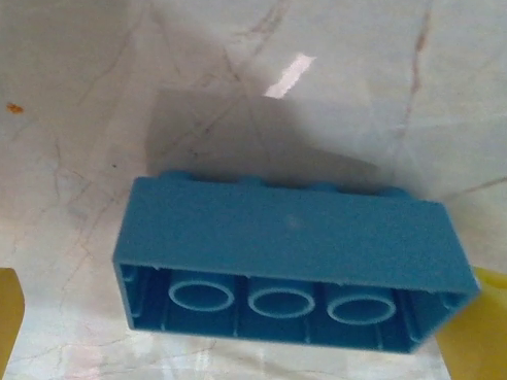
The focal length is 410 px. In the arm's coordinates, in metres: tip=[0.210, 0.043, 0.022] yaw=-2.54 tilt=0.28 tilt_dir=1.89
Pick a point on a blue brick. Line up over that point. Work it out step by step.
Blue brick: pixel (288, 246)
Where the gripper would land: (222, 286)
Error right in the image ≈ 0.012 m
Error up in the image ≈ 0.023 m
Image right, in the arm's axes = (cos(yaw), sin(yaw)) = (cos(-2.54), sin(-2.54)) = (-0.824, -0.566)
Image up, in the arm's axes = (-sin(yaw), cos(yaw)) = (0.566, -0.824)
Move = error right * image right + error up * image up = 0.012 * (-0.824, -0.566) + 0.023 * (0.566, -0.824) = (0.003, -0.026) m
Goal = tip + move = (0.210, 0.043) + (0.003, -0.026) = (0.213, 0.017) m
Distance to move = sqrt(0.003^2 + (-0.026)^2) = 0.026 m
Lined up before moving (within 0.02 m)? 0.026 >= 0.02, so no
